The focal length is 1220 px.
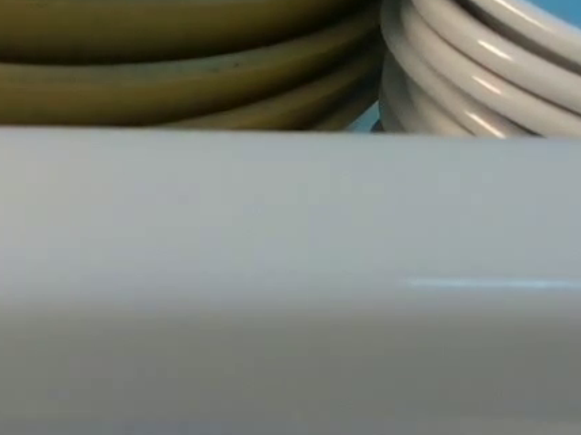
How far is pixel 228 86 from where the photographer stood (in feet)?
0.71

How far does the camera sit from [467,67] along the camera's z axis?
0.660 ft

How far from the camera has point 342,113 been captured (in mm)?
245

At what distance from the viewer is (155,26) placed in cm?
20.5

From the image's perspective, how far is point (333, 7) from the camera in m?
0.23

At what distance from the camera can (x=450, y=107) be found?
0.21 m

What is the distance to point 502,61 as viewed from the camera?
0.20 meters

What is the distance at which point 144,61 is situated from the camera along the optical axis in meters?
0.21
